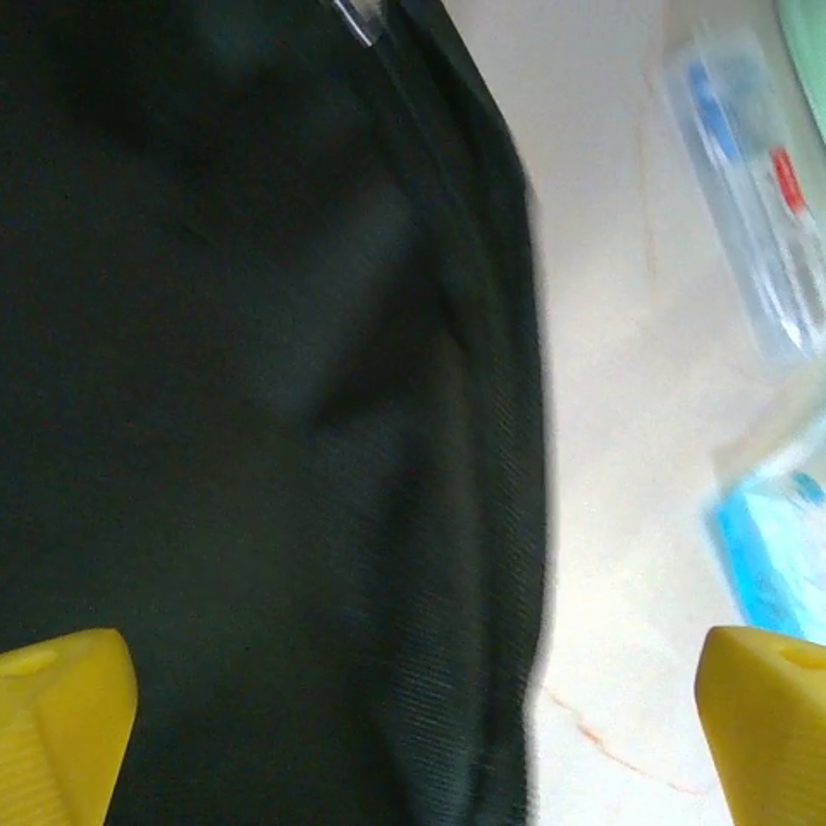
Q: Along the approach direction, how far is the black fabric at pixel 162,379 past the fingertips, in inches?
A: 2.8 inches
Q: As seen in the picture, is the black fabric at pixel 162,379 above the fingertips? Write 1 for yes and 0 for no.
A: 1
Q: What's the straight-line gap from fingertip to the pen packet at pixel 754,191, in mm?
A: 241 millimetres
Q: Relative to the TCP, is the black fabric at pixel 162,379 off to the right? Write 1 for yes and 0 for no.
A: 0
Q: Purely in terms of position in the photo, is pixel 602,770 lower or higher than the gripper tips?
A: lower
